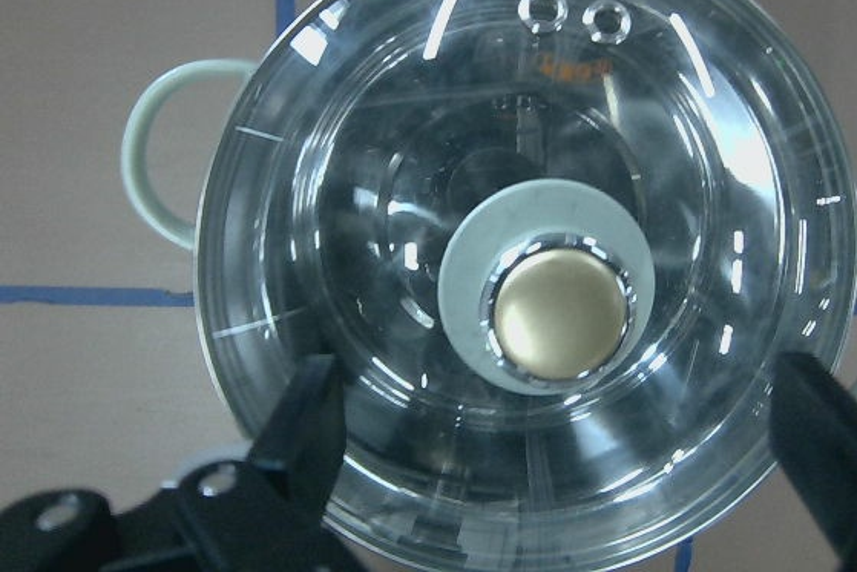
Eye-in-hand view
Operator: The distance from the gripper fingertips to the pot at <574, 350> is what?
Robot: Close to 0.040 m.
